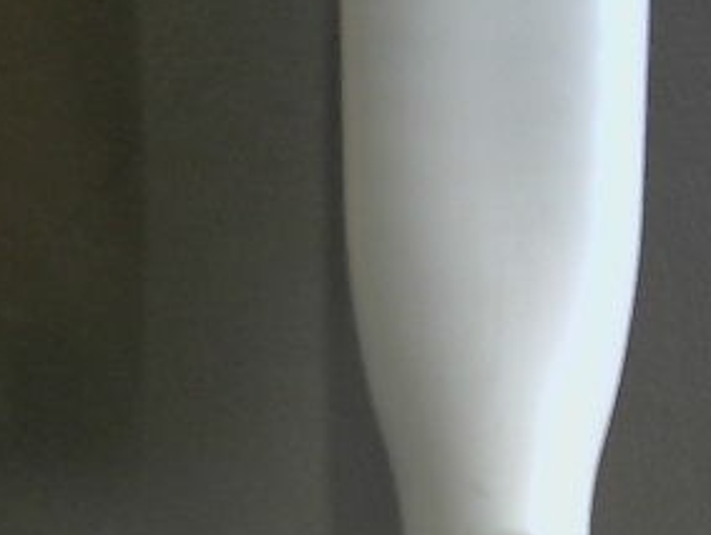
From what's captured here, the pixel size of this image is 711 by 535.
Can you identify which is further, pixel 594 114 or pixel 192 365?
pixel 192 365

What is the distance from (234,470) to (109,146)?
73 mm

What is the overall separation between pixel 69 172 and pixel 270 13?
5.4cm

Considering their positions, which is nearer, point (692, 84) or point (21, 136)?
point (692, 84)

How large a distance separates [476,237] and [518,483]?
0.026m

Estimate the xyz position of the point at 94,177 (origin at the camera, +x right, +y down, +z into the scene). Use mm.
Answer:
(-55, -19, 248)

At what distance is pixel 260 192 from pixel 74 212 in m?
0.041

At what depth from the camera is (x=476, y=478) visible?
117mm

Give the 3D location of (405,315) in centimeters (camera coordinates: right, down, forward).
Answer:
(0.5, 0.5, 12.2)

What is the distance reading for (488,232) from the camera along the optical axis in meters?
0.120

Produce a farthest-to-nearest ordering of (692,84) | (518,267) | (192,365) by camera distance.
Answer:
(192,365) → (692,84) → (518,267)

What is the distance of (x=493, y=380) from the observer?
118 millimetres

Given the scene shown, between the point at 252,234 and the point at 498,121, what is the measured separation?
0.125 metres

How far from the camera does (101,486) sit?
249mm

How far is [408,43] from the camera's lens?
4.95 inches

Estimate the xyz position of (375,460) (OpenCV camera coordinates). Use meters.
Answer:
(0.004, 0.040, 0.236)

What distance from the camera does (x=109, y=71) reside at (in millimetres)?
247

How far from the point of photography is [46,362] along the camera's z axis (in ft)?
0.823

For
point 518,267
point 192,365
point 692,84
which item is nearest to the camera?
point 518,267

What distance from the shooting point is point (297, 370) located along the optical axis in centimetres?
23.9

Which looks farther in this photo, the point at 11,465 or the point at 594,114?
the point at 11,465

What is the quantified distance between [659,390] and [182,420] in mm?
99

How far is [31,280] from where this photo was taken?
0.824ft
